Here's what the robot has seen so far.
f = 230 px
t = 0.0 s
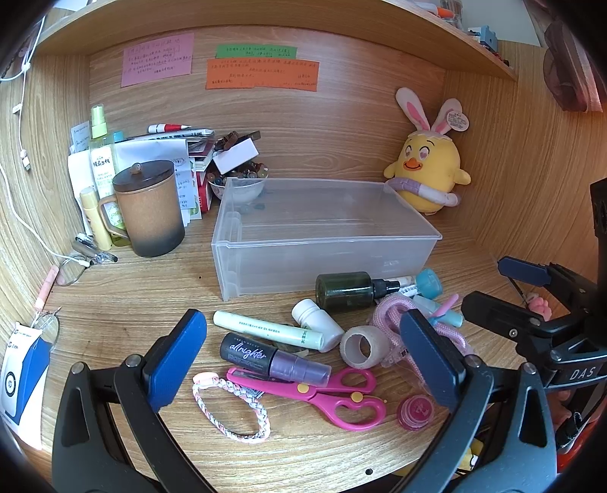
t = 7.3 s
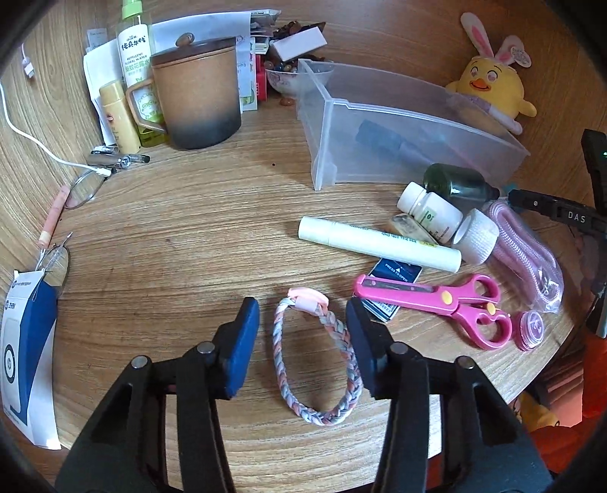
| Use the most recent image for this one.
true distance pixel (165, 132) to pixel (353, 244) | 9 inches. |
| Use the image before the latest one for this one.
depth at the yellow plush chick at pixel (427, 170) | 15 inches. |
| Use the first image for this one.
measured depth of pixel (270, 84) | 14 inches. |
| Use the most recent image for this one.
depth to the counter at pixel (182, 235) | 6 inches. |
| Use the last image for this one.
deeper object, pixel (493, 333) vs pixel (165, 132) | Pixel (165, 132). |
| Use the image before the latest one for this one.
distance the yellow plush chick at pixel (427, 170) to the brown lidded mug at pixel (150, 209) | 18 inches. |
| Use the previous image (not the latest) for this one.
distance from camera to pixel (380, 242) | 9 inches. |
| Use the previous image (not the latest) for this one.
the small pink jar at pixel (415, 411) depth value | 6 inches. |
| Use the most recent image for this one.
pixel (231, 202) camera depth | 7 inches. |
